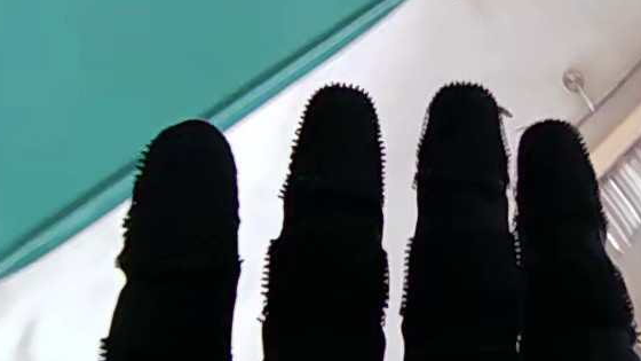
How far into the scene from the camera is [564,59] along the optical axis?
0.73 metres

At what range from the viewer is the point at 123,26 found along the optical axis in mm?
241

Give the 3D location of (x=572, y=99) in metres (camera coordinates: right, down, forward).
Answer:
(0.310, -0.100, 0.725)

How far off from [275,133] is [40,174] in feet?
1.45

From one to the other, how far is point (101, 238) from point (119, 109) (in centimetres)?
40.4

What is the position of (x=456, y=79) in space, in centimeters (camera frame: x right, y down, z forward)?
(15.7, -11.7, 70.3)

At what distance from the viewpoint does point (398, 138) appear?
0.69 metres

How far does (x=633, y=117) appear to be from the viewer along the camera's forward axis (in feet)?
2.45

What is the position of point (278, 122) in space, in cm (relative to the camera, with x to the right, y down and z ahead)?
(-3.9, -6.2, 67.3)

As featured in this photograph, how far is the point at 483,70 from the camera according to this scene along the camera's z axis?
710 millimetres

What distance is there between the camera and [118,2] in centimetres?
24.1

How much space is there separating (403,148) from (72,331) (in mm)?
349

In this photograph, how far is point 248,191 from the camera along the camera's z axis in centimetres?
66.1

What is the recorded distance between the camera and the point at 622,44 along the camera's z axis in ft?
2.48

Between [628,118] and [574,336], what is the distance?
29.58 inches

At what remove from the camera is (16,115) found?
0.773 feet

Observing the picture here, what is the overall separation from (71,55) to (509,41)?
588mm
